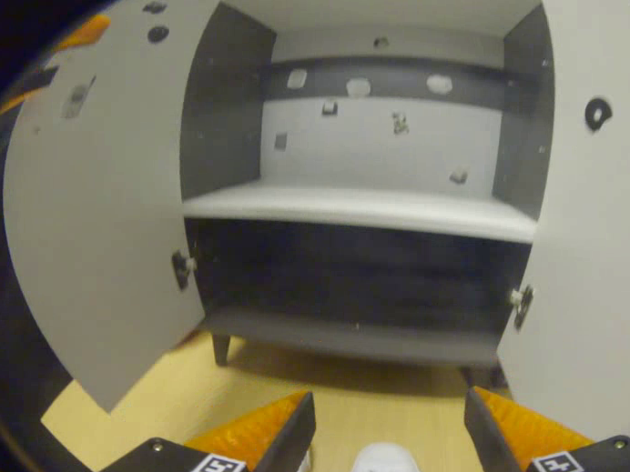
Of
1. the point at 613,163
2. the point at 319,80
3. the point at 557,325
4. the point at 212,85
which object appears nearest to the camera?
the point at 613,163

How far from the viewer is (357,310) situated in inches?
17.87

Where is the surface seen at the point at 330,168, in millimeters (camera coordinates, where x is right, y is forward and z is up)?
(26, 603, 161)

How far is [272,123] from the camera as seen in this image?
606mm

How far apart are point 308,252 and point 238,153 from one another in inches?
11.62

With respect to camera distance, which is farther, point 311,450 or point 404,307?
point 404,307

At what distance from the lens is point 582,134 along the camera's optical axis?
0.568 feet

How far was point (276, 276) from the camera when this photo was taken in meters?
0.591

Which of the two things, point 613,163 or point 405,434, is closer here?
point 613,163

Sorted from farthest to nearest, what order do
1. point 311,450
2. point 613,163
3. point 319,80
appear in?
point 319,80 → point 311,450 → point 613,163

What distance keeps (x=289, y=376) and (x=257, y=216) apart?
0.307 meters

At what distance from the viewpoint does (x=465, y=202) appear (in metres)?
0.432

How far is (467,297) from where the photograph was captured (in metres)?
0.467

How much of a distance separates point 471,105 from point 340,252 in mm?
453

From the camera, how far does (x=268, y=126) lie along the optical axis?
61.3 cm

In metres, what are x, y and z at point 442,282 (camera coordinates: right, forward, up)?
(0.253, 0.538, -0.104)

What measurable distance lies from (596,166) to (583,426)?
0.249 meters

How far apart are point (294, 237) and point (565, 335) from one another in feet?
1.880

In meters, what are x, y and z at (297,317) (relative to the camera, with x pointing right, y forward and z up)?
(-0.031, 0.440, -0.143)

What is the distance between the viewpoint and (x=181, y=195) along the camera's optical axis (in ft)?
1.364

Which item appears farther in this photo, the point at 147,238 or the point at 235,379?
the point at 235,379

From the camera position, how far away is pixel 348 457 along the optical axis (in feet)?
0.908

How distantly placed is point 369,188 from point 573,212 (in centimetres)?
42.2
